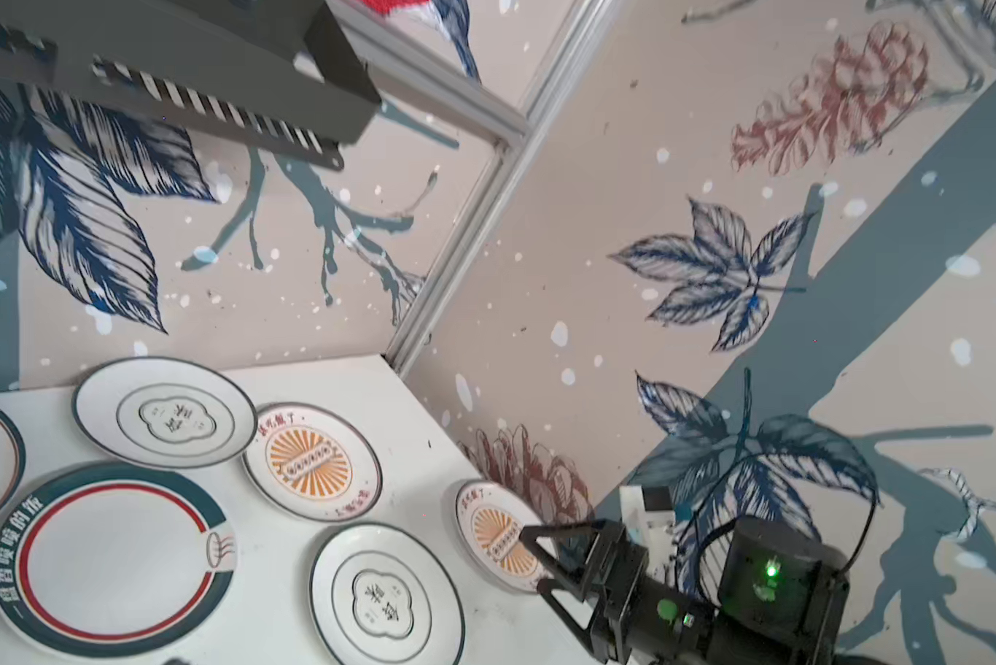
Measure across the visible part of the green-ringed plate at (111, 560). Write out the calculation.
Physical span ~ 16.8 cm
Edges: (113, 463), (113, 657)
Apparent span = 657 - 463 = 194 px
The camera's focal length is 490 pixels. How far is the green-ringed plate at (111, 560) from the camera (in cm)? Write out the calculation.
Distance = focal length * physical span / apparent span = 490 * 16.8 / 194 = 42.4 cm
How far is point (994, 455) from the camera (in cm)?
47.4
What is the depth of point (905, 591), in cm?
53.2
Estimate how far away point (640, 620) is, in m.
0.390
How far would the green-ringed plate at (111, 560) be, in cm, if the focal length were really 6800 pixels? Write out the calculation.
Distance = focal length * physical span / apparent span = 6800 * 16.8 / 194 = 588.9 cm
